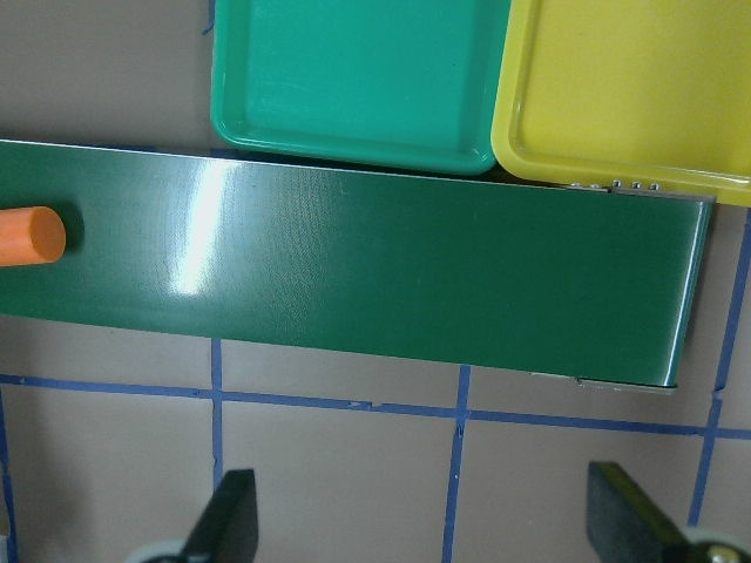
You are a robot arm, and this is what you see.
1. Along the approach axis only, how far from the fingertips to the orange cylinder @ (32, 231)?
About 0.269 metres.
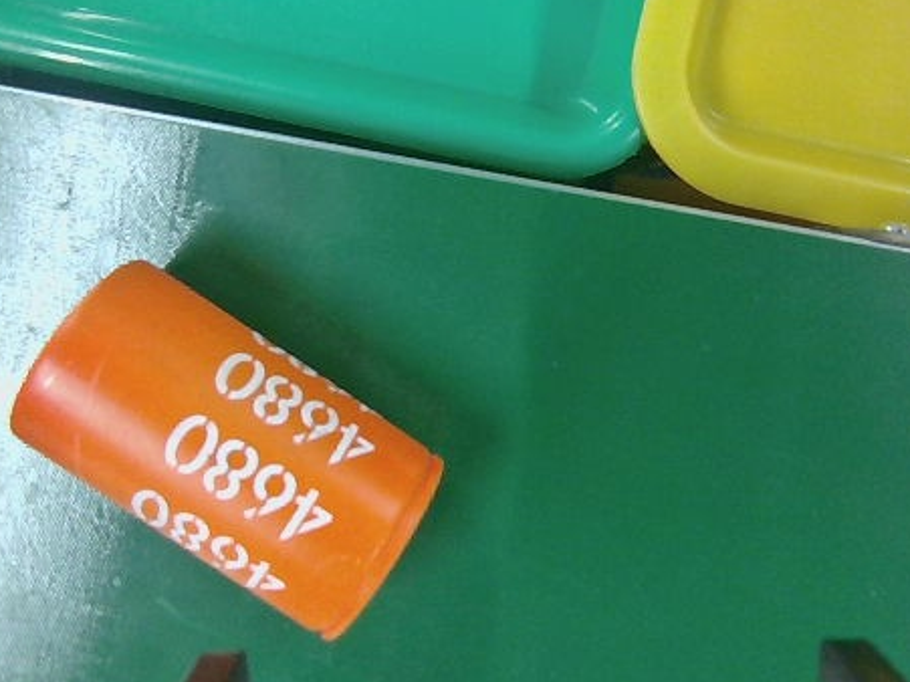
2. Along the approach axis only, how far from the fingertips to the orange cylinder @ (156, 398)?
About 0.028 metres.
